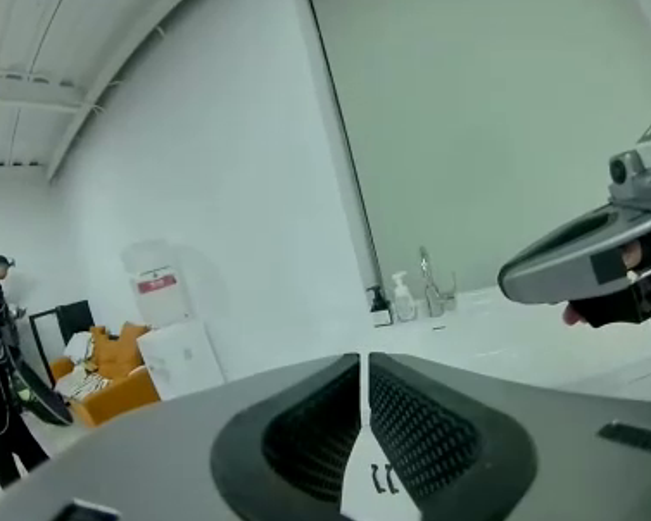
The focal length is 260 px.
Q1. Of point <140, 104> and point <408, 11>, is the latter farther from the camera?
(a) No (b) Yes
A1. (a)

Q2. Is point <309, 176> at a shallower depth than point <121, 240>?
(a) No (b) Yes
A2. (b)

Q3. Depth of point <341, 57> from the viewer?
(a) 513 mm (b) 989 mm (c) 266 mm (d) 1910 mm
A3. (b)

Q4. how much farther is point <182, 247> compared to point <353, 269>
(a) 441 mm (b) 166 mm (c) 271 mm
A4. (a)

